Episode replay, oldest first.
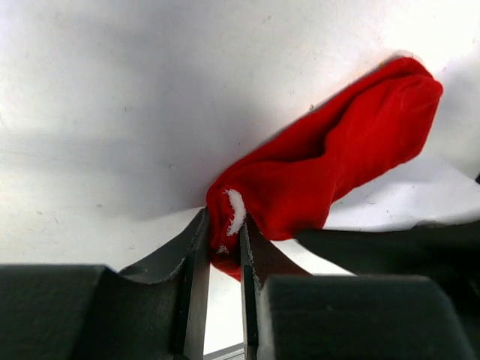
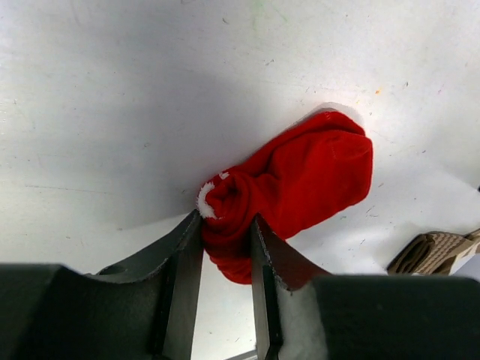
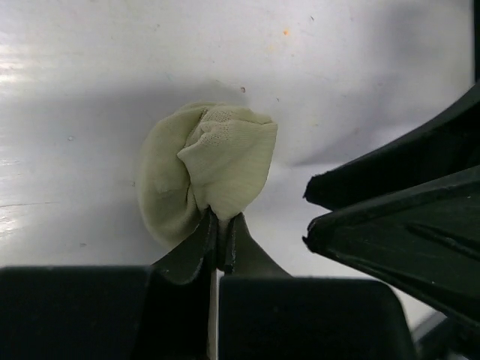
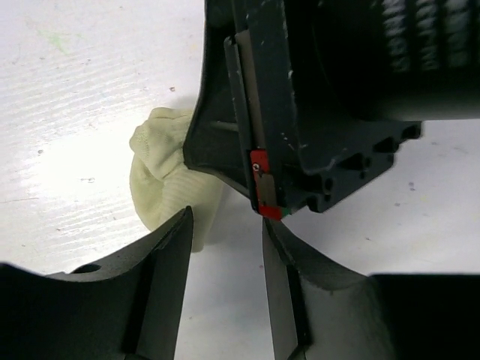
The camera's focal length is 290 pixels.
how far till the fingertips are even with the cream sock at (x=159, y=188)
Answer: 0.9 in
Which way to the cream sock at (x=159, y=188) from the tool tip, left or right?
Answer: Left
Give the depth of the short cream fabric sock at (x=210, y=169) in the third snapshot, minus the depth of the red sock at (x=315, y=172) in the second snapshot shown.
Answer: -1.3 in
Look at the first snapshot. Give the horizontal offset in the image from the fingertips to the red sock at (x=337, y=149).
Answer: 2.3 in to the right
